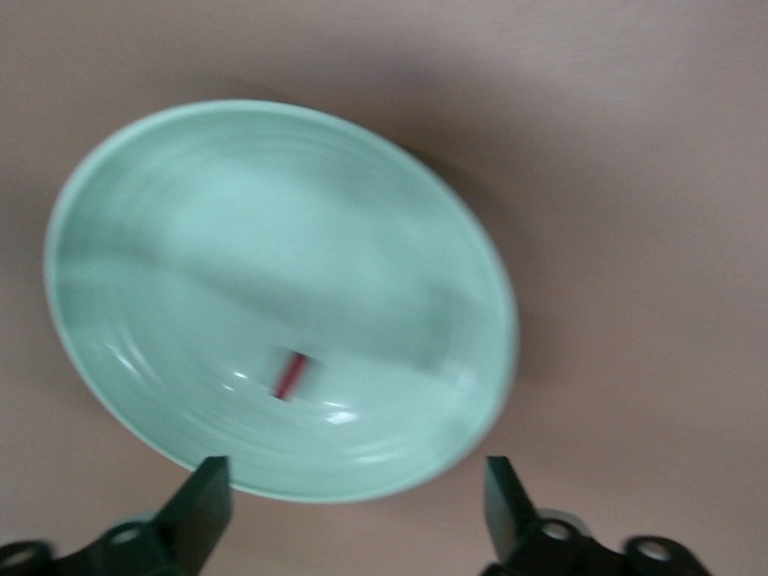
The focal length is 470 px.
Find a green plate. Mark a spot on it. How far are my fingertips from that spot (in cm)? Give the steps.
Where the fingertips would meet: pixel (358, 469), depth ≈ 16.4 cm
Green plate: pixel (235, 239), depth ≈ 19.8 cm
Forward = object depth - fingertip depth = 19.8 - 16.4 = 3.4 cm
Right of the fingertips ≈ -5.4 cm
Down from the fingertips ≈ -8.5 cm
Straight-line distance = sqrt(forward^2 + right^2 + down^2) = sqrt(3.4^2 + (-5.4)^2 + (-8.5)^2) = 10.6 cm
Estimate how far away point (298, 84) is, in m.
0.171
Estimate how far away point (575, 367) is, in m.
0.218
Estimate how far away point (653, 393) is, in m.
0.221
